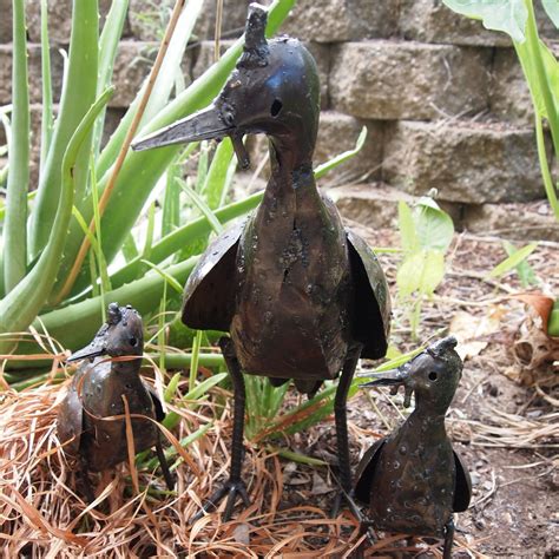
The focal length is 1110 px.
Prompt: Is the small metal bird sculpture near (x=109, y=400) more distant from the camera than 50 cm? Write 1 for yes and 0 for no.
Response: 1

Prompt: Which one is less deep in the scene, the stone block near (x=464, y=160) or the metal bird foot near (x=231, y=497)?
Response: metal bird foot

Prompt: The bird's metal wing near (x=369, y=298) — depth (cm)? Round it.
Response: 91

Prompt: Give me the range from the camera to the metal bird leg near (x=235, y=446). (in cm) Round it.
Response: 99

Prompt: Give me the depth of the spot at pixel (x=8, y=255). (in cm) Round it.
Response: 117

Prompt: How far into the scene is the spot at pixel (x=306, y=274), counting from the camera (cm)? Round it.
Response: 85

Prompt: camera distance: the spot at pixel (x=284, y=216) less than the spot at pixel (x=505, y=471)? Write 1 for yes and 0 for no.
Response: 1

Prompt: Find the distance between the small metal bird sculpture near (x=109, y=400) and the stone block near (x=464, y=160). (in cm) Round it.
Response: 103

